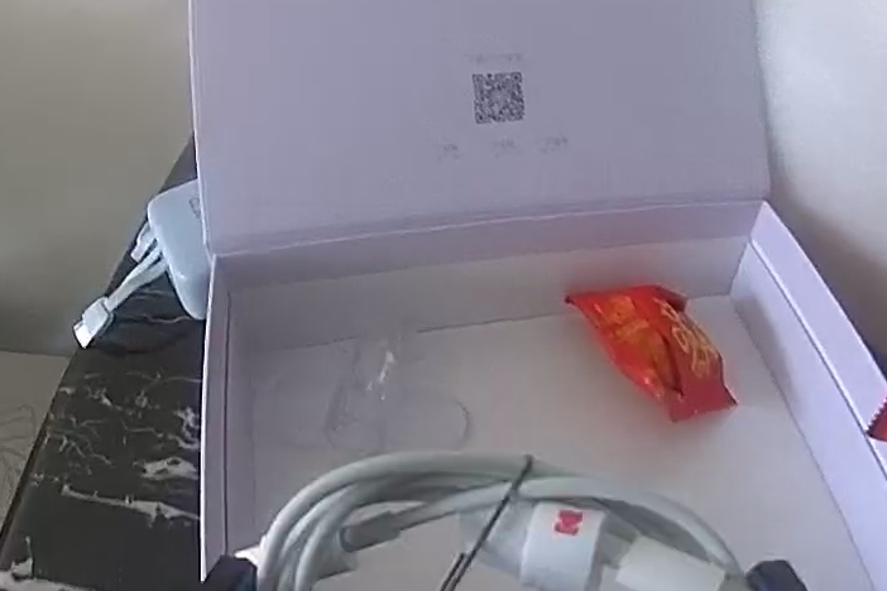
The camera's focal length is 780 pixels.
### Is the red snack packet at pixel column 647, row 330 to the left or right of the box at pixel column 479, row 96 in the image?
right

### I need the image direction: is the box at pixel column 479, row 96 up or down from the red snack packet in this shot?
up

